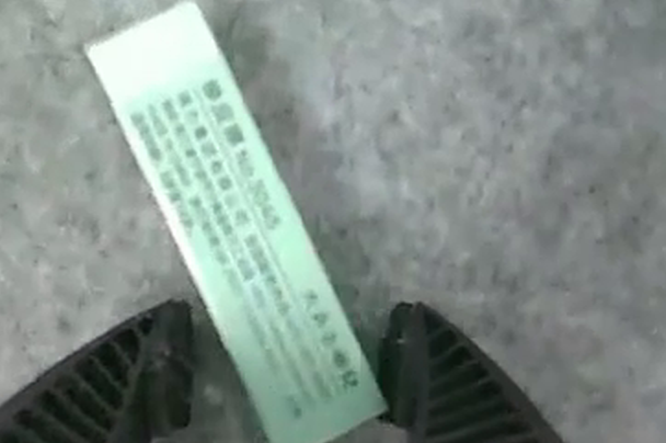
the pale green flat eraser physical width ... 1.7 cm
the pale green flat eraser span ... 6.5 cm
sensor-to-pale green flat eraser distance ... 11.6 cm
